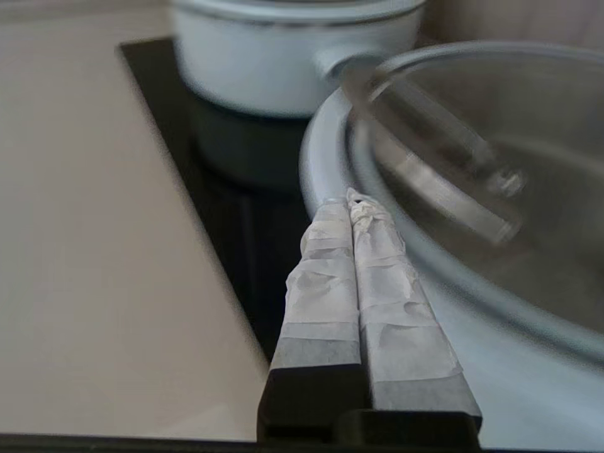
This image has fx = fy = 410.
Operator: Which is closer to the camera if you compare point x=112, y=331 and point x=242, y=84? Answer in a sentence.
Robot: Of the two, point x=112, y=331 and point x=242, y=84, the one nearest the camera is point x=112, y=331.
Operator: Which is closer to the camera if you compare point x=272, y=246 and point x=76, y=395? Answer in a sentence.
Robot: Of the two, point x=272, y=246 and point x=76, y=395, the one nearest the camera is point x=76, y=395.
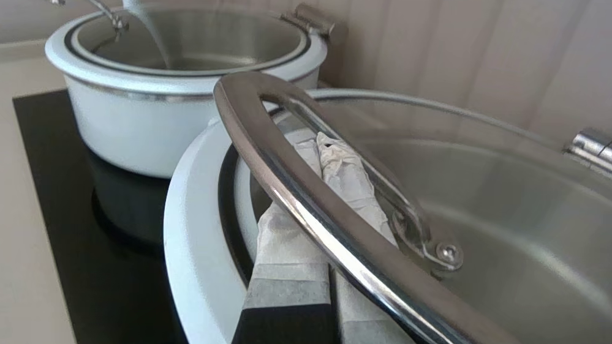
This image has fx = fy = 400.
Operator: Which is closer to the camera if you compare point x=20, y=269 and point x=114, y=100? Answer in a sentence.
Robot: Of the two, point x=20, y=269 and point x=114, y=100, the one nearest the camera is point x=20, y=269.
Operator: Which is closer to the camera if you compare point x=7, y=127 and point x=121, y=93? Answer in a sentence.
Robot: Of the two, point x=7, y=127 and point x=121, y=93, the one nearest the camera is point x=121, y=93.
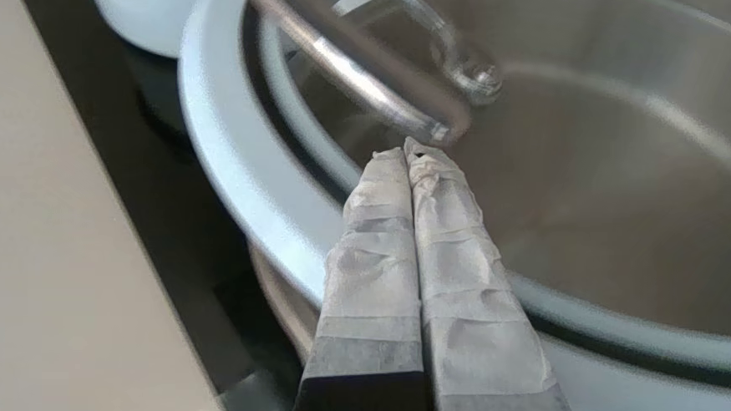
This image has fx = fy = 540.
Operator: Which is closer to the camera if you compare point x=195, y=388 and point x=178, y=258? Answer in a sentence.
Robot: Of the two, point x=195, y=388 and point x=178, y=258, the one nearest the camera is point x=195, y=388.
